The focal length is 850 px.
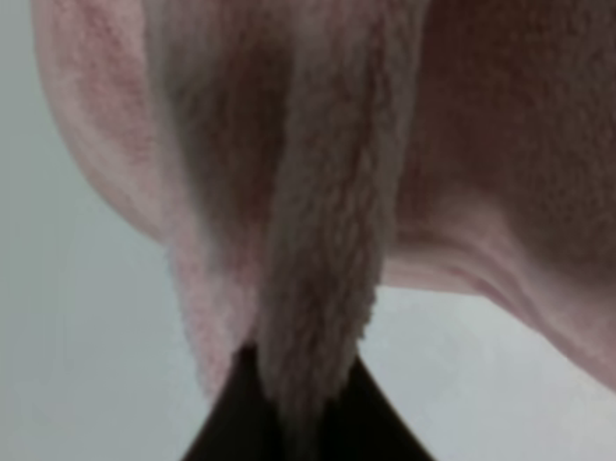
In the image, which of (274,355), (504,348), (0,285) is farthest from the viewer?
(0,285)

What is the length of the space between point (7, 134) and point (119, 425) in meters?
0.093

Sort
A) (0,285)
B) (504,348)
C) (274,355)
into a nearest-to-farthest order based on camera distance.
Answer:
1. (274,355)
2. (504,348)
3. (0,285)

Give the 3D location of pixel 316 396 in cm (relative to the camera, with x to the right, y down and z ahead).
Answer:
(0.1, 1.8, 9.5)

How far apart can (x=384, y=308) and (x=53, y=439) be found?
125mm

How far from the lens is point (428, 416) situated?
0.216 metres

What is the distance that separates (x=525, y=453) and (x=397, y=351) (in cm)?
3.8

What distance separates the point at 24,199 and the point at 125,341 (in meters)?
0.049

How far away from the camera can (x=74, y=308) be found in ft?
0.783

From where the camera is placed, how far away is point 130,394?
0.809 ft

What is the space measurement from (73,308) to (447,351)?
105 millimetres

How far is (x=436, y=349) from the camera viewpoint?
206mm

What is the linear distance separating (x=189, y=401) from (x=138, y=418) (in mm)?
20

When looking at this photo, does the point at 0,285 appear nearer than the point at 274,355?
No

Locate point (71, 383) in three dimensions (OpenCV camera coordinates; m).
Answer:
(-0.070, 0.046, 0.253)

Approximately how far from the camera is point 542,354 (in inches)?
7.79

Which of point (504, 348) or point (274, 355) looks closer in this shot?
point (274, 355)

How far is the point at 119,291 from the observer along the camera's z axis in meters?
0.230

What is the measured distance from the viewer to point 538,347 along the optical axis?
0.197 m

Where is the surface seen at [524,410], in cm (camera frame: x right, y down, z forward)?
(5.0, 4.2, 20.5)

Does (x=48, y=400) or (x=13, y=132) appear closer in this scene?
(x=13, y=132)

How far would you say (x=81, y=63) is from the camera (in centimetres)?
18.6

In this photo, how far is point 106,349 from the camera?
242 mm
